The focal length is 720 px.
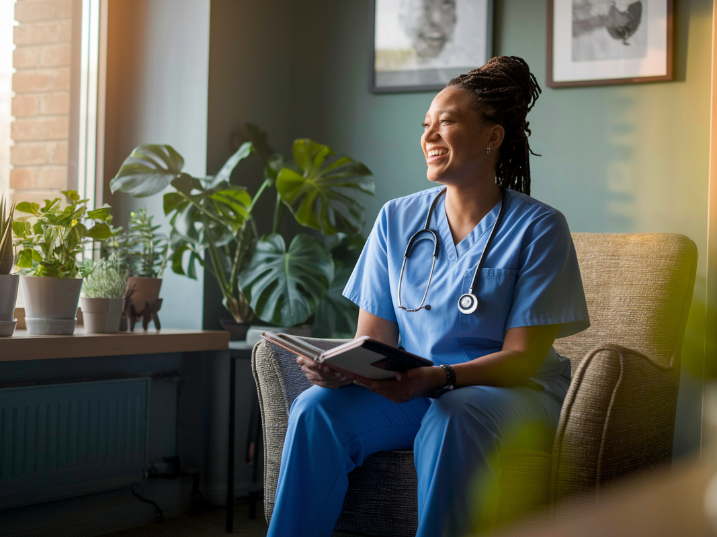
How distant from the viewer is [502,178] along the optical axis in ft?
5.39

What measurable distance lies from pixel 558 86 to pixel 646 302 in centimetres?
97

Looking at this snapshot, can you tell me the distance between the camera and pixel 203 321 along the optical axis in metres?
2.36

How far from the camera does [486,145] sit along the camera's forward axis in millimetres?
1552

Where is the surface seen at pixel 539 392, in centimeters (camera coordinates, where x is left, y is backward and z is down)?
(-34, -136, 23)

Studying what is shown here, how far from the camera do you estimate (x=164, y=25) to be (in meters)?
2.46

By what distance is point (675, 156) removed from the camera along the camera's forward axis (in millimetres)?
2192

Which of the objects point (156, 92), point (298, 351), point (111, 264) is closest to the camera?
point (298, 351)

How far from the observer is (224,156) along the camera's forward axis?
2441 mm

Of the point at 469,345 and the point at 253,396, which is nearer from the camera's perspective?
the point at 469,345

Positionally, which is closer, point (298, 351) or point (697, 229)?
point (298, 351)

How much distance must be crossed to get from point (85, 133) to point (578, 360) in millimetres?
1723

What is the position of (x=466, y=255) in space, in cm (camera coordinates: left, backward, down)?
(-22, -146, -3)

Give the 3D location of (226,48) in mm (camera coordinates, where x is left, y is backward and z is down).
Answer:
(449, -2473, -747)

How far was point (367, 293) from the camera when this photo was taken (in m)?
1.56

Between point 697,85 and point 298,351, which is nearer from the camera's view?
point 298,351

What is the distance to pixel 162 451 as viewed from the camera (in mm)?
2243

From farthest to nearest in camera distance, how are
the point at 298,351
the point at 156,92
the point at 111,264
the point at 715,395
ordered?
the point at 156,92, the point at 111,264, the point at 298,351, the point at 715,395

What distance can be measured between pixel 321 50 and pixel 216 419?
4.64 ft

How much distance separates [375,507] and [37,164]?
5.24 feet

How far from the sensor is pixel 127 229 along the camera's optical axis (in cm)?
236

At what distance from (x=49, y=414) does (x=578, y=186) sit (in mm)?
1694

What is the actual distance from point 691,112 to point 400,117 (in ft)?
3.16
